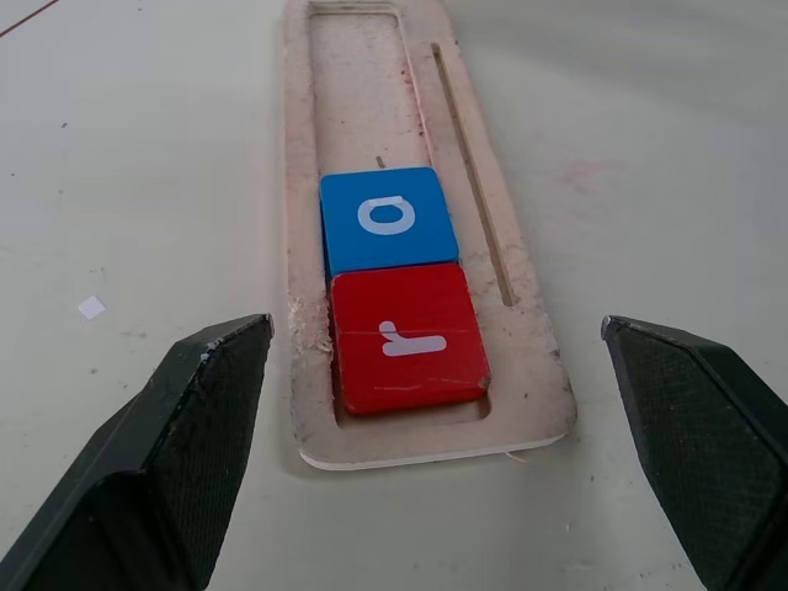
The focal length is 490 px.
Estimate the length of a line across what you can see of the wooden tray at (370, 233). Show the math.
True size ≈ 5.7 cm
Opposite edges: (288, 236), (518, 228)
Size in the image = √((518 − 288)² + (236 − 228)²) = 230 px
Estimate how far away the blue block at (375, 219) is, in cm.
11.5
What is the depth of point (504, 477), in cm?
9.6
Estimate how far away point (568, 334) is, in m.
0.110
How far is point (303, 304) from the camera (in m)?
0.105
